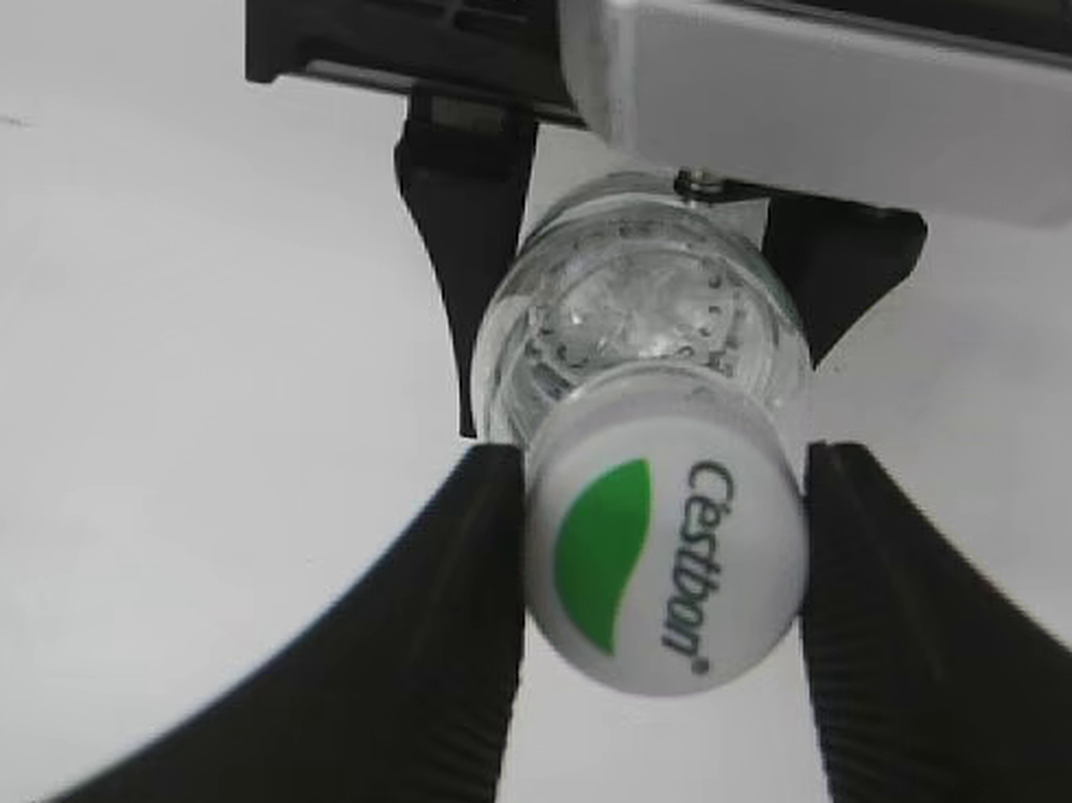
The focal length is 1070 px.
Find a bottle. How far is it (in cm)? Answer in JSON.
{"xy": [642, 379], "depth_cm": 12.0}
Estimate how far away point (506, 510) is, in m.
0.104
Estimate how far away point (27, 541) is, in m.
0.286
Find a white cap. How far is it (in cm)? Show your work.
Location: (666, 559)
Edge pixels: (666, 364), (666, 694)
Size in the image = 694 - 364 = 330 px
True size ~ 3.5 cm
Depth = focal length * true size / size in the image = 1070 * 3.5 / 330 = 11.3 cm
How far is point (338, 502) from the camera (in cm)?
28.9
